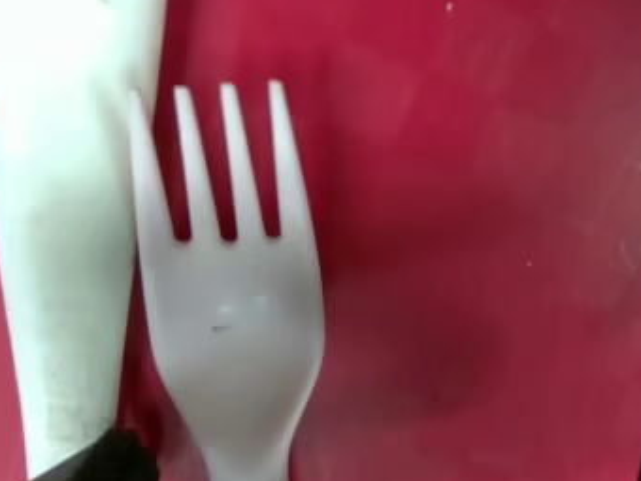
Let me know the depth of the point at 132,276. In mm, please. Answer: The camera is 89 millimetres from the point at 132,276.
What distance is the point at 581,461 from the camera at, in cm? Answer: 11.6 centimetres.
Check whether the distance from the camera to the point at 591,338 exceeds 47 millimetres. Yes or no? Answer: yes
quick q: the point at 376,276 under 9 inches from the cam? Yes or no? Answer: yes
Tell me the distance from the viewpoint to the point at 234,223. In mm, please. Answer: That's 89 millimetres.
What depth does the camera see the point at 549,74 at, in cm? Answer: I'd estimate 8.7 centimetres.
